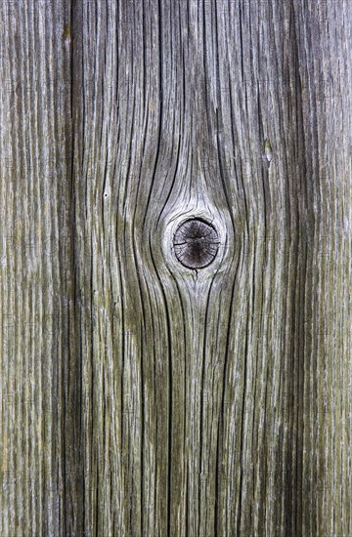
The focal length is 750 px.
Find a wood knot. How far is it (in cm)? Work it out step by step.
Position in the image: (196, 243)
Edges: (195, 268), (198, 219)
Size in the image = √((198 - 195)² + (268 - 219)²) = 49 px
Physical size ≈ 2.3 cm
Distance = focal length × physical size / size in the image = 750 × 2.3 / 49 = 35.2 cm
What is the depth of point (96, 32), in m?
0.359
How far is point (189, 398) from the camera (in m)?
0.360
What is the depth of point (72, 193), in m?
0.360
